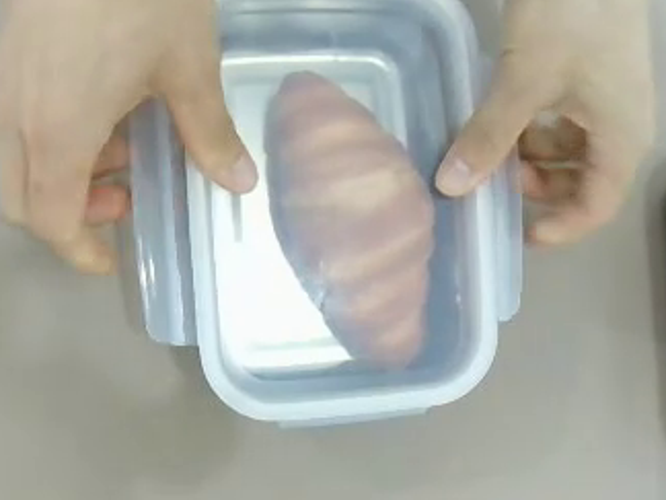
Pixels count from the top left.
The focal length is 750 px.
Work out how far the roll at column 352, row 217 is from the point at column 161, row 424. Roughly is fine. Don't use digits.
fourteen centimetres
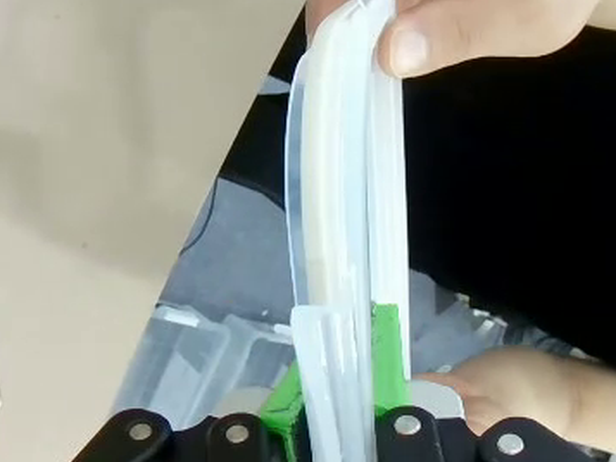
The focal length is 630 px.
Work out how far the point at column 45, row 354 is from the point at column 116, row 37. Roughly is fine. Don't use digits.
twenty-nine centimetres
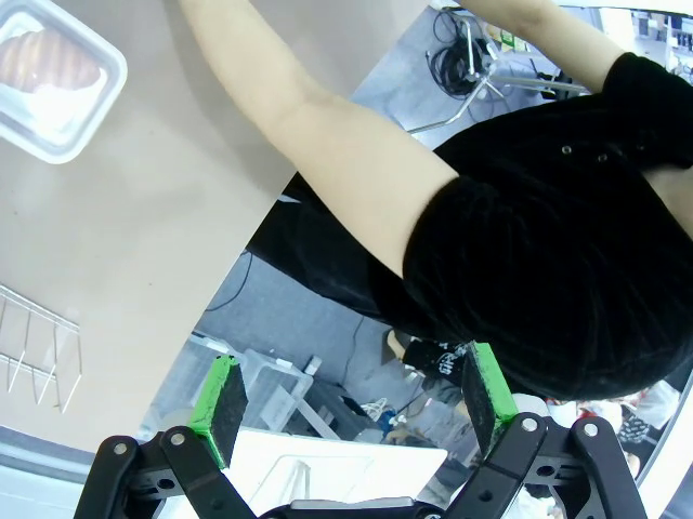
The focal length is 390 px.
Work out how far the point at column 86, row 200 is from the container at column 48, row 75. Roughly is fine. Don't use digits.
sixteen centimetres
